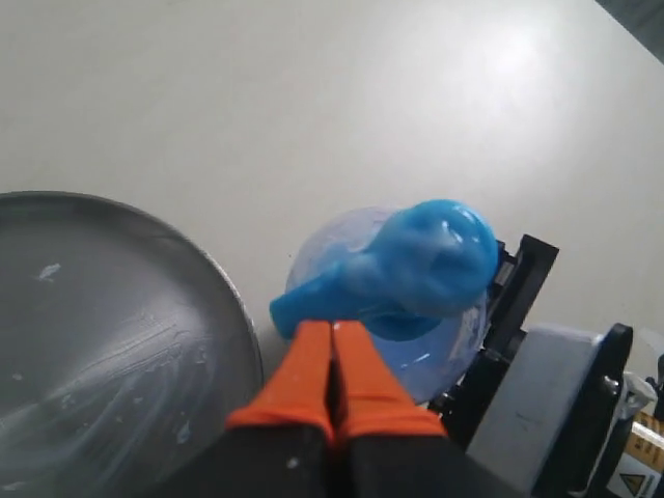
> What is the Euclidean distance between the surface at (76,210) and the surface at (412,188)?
Between the surface at (76,210) and the surface at (412,188), the distance is 10.7 inches.
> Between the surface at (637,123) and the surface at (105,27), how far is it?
Measured in 3D, the distance from the surface at (105,27) to the surface at (637,123) is 23.0 inches.
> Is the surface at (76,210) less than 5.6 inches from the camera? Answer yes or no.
No.
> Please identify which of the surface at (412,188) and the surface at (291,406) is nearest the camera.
Measured from the camera, the closer of the surface at (412,188) and the surface at (291,406) is the surface at (291,406).
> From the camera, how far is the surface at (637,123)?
The depth of the surface at (637,123) is 24.2 inches.
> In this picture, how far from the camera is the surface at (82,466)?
The depth of the surface at (82,466) is 11.7 inches.
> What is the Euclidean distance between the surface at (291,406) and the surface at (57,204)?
As the crow flies, the surface at (291,406) to the surface at (57,204) is 12.4 inches.
